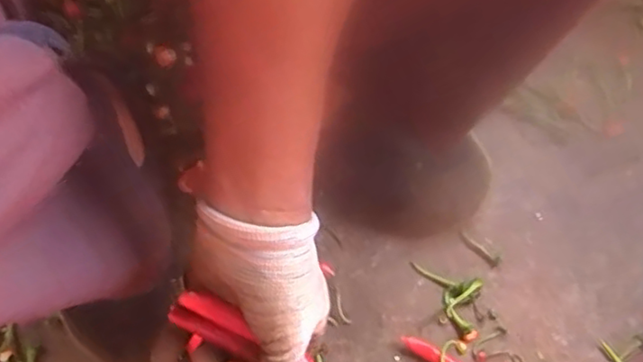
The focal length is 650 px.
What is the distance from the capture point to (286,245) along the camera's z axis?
34.3 cm

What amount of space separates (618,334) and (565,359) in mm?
49

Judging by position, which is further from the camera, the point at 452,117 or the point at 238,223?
the point at 452,117

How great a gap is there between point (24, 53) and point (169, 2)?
332 millimetres

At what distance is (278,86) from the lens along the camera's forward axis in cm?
30.2

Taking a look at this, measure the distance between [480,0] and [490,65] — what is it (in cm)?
4.2

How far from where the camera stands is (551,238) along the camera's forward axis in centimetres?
55.0

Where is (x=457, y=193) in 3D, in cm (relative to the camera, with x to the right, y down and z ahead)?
(11.1, 1.1, 52.7)

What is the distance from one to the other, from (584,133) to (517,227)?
0.11 meters

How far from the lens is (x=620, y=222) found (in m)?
0.55

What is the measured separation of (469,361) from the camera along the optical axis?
519mm

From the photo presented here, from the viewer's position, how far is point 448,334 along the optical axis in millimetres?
529

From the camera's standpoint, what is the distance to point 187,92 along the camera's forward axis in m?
0.55

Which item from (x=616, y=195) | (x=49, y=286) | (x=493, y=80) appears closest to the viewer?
(x=49, y=286)

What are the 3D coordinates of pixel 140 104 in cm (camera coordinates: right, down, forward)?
(-14.9, -6.2, 54.1)

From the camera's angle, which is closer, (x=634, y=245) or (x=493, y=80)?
(x=493, y=80)

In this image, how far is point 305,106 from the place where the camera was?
1.021ft

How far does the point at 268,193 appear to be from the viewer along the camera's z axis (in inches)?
13.09

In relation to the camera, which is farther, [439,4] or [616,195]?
[616,195]

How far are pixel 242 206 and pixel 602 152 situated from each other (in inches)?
14.82

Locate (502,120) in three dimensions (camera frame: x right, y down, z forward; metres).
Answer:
(0.162, -0.053, 0.582)

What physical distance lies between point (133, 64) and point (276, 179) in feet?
0.88

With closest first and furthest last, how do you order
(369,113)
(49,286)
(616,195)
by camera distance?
(49,286) < (369,113) < (616,195)
